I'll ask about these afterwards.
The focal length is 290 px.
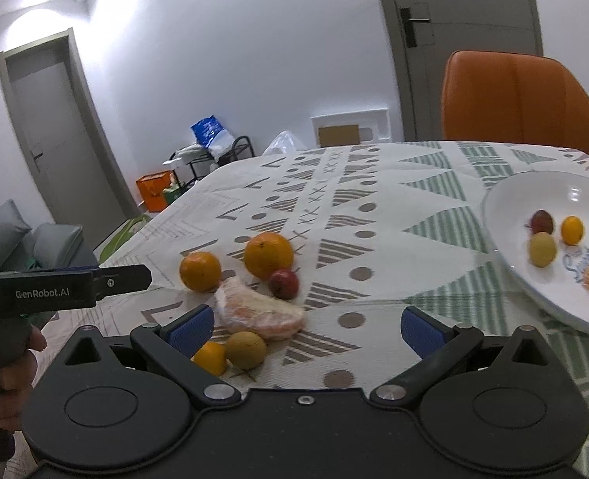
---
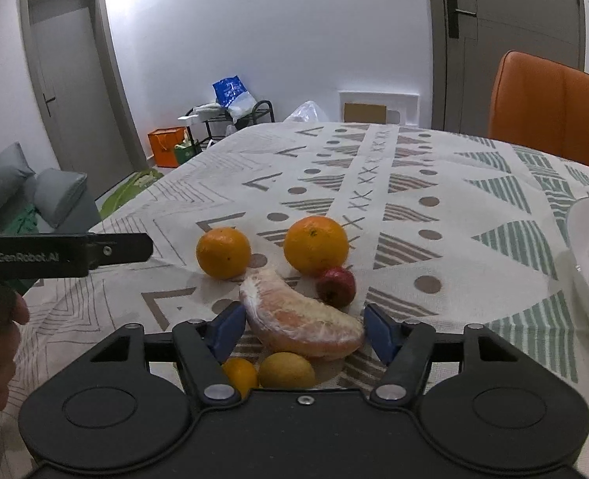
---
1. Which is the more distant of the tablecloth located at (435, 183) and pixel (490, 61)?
I think pixel (490, 61).
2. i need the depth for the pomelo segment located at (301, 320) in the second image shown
The pomelo segment located at (301, 320) in the second image shown sits about 0.12 meters away.
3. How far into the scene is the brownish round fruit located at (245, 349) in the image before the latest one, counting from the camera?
Looks like 0.17 meters.
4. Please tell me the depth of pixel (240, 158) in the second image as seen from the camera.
Approximately 0.38 meters.
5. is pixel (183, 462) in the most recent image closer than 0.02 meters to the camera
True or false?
False
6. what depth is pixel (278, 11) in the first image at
The depth is 1.30 meters.
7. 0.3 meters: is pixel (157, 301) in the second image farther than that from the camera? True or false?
False
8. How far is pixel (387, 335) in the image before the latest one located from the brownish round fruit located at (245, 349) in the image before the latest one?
About 0.09 meters apart.
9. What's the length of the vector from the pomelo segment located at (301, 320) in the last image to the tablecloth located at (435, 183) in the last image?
Best guess: 0.21 meters.
